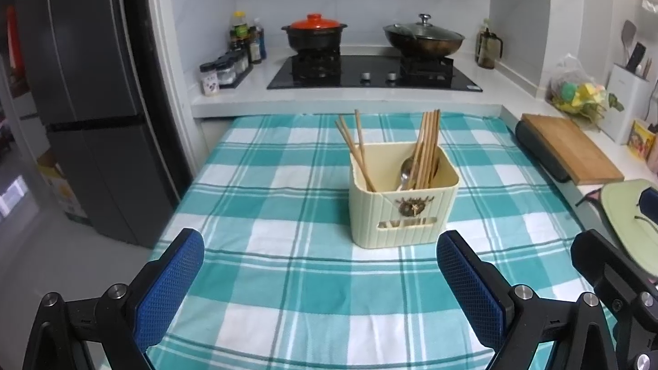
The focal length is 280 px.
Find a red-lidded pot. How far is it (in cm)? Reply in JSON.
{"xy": [317, 33], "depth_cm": 92.6}
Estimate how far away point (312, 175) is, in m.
0.604
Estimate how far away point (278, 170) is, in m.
0.624
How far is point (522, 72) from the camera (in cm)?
89.0
